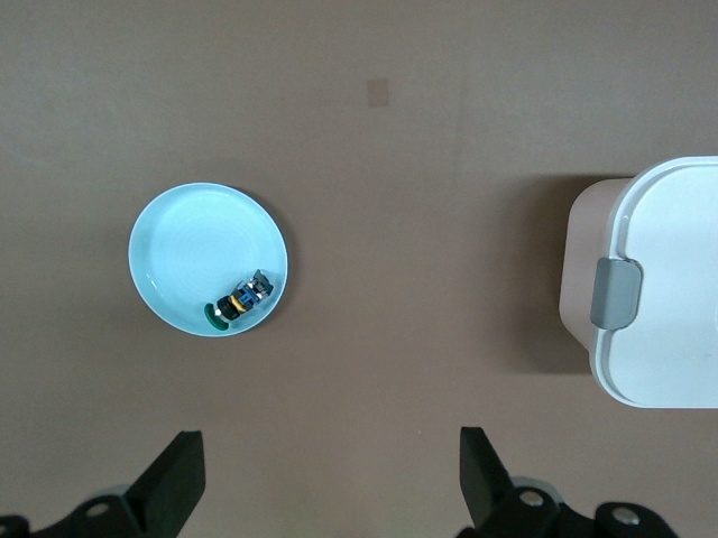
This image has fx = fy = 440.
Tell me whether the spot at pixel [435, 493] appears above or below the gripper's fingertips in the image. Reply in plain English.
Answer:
In the image, the spot at pixel [435, 493] is below the gripper's fingertips.
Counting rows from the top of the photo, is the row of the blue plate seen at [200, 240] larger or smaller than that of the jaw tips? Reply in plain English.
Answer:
The row number is smaller for the blue plate seen at [200, 240].
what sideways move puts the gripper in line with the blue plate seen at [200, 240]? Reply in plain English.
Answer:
18.4 cm left, more or less.
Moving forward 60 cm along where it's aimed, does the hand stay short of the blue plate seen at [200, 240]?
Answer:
No
